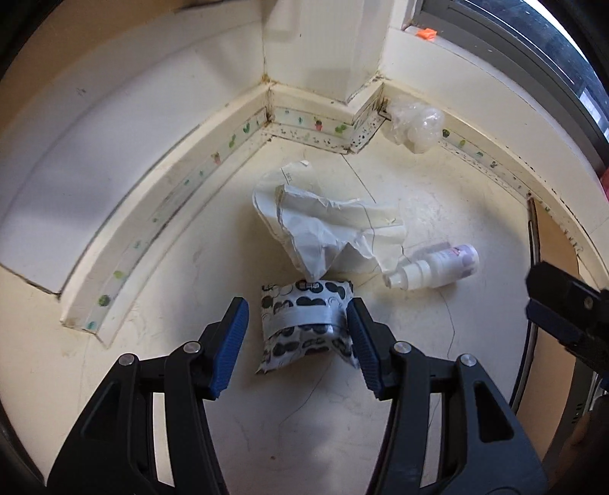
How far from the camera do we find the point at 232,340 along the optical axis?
9.0 centimetres

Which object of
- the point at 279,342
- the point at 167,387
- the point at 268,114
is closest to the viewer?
the point at 167,387

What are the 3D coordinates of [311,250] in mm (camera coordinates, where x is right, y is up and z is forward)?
(6, -4, 125)

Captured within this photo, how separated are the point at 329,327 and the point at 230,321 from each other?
0.153 feet

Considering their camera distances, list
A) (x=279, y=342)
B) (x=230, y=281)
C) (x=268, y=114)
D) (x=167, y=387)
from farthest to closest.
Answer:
1. (x=268, y=114)
2. (x=230, y=281)
3. (x=279, y=342)
4. (x=167, y=387)

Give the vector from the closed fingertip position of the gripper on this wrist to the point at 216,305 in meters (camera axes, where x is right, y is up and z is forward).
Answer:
(-0.055, -0.006, 0.015)

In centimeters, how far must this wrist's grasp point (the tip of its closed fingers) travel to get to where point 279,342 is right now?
2.6

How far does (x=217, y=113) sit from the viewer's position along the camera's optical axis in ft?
0.559

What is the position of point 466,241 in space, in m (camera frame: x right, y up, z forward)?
(0.156, 0.002, 0.185)

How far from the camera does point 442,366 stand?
68 millimetres

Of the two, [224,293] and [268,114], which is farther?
[268,114]

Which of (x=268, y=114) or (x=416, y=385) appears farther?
(x=268, y=114)

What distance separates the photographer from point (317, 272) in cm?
12.3

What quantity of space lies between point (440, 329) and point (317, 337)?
0.366ft

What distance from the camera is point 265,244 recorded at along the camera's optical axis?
0.166m

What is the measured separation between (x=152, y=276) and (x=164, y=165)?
8.2 centimetres

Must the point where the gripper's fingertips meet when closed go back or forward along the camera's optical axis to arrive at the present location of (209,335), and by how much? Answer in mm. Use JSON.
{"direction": "back", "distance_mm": 45}

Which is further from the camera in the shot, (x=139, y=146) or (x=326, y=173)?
(x=326, y=173)

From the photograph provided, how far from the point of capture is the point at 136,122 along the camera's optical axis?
0.110m

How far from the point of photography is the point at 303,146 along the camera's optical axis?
0.218 metres

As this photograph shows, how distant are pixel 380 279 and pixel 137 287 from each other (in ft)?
0.594

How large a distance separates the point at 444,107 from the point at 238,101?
248 mm

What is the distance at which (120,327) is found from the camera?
132 mm

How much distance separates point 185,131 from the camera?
0.154 m

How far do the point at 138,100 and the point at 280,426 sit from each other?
22.5 centimetres

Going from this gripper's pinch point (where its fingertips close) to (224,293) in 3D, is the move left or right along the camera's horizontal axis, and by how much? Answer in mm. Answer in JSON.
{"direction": "left", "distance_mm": 50}

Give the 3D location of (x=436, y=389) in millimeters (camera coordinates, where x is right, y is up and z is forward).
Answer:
(49, -53, 63)
